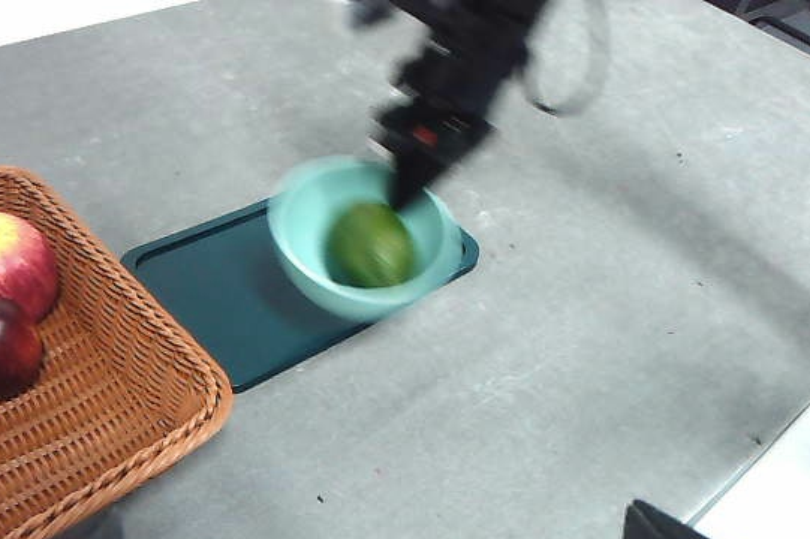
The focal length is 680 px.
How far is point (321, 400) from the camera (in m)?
0.48
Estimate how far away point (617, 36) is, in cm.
87.8
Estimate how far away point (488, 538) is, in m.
0.43
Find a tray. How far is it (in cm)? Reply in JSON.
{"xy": [238, 300], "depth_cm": 52.5}
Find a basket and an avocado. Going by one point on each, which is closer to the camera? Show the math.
Basket: at (53, 434), depth: about 42.9 cm
Avocado: at (373, 247), depth: about 50.4 cm
Comparison: 42.9 < 50.4
Closer to the camera: basket
